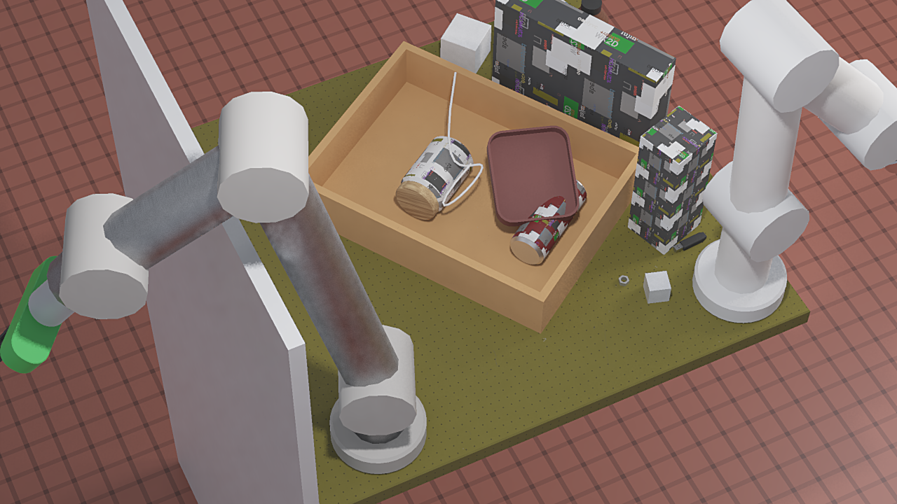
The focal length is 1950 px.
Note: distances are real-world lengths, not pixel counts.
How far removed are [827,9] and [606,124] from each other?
1.60 metres

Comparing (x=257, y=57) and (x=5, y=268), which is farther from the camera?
(x=257, y=57)

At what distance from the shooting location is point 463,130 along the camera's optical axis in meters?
2.84

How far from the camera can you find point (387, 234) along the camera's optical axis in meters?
2.66

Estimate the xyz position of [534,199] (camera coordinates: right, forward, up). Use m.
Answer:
(0.119, 2.698, 0.072)

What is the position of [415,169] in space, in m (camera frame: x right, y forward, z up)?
(-0.046, 2.712, 0.115)

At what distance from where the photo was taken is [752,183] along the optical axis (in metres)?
2.44

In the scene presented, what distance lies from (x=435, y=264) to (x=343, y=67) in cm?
152.7

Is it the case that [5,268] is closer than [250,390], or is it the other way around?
[250,390]

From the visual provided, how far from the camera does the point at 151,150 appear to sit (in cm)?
251.0

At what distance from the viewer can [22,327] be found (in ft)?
7.28

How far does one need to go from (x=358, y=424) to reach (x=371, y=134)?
1.853ft

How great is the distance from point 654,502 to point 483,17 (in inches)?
48.01

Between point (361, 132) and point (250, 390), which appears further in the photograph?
point (361, 132)

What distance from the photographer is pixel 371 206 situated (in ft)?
9.04

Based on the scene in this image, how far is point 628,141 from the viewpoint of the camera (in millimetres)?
2775

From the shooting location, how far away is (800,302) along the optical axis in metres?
2.67
